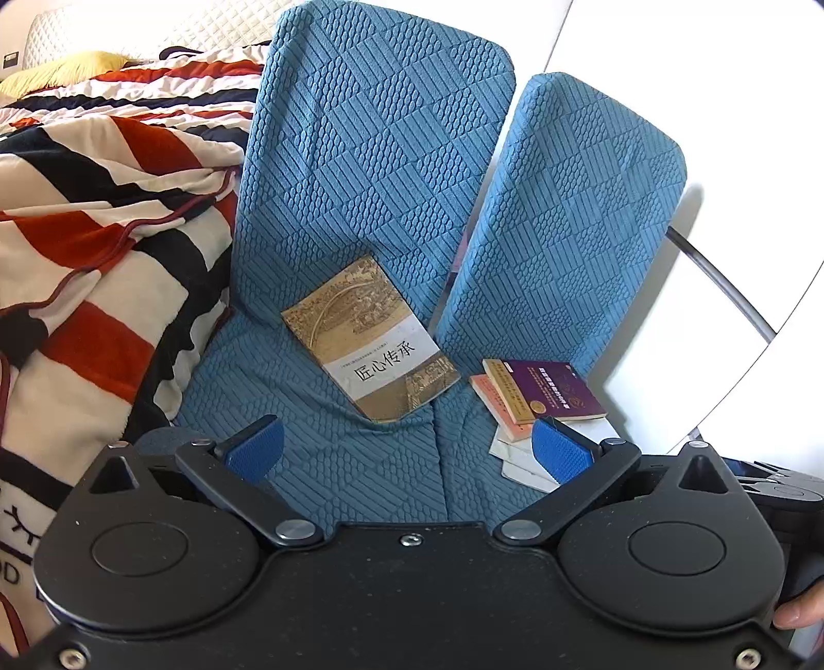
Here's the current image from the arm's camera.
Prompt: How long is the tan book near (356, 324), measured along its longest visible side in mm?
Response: 266

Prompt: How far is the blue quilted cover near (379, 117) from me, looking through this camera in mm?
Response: 511

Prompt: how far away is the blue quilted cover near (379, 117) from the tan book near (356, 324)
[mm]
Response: 341

